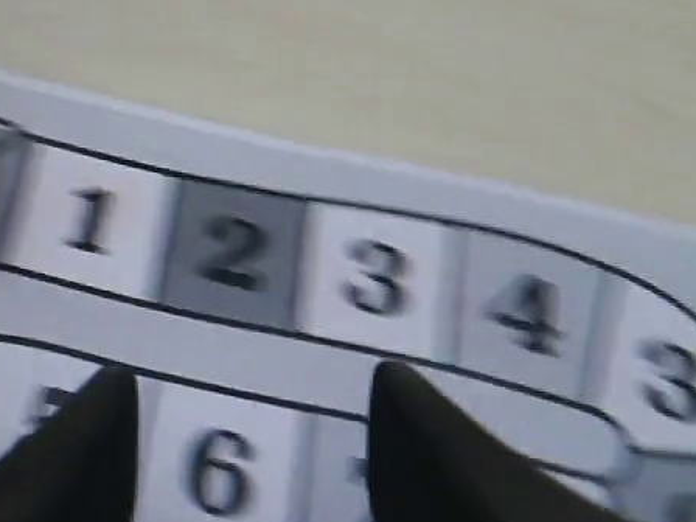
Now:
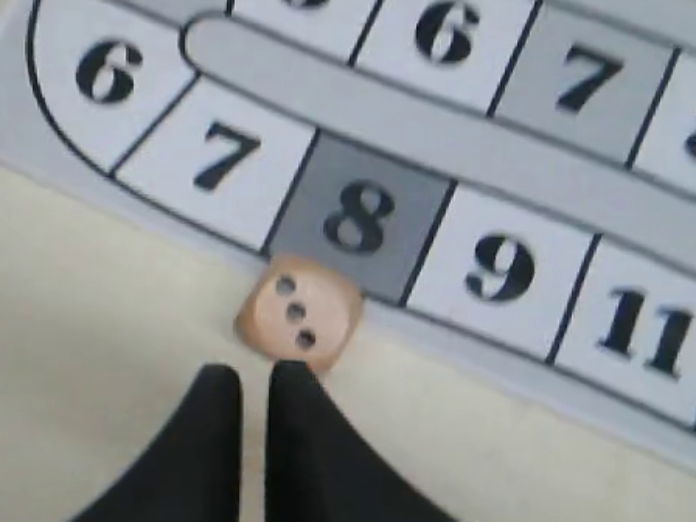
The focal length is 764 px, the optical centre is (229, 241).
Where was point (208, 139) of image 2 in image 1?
out of view
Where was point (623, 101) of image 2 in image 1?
hidden
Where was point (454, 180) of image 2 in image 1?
out of view
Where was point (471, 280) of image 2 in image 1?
out of view
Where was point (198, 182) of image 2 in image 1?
out of view
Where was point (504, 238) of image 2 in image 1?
out of view
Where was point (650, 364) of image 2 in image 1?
out of view
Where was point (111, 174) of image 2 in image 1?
out of view
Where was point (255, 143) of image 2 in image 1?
out of view
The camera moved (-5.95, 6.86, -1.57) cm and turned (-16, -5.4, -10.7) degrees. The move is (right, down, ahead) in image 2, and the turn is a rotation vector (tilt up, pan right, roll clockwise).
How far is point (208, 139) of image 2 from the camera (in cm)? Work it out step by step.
Match in image 1: out of view, so can't triangulate
Depth ≈ 24.3 cm
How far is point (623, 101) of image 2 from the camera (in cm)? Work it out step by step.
Match in image 1: hidden, so can't triangulate
Depth ≈ 24.5 cm
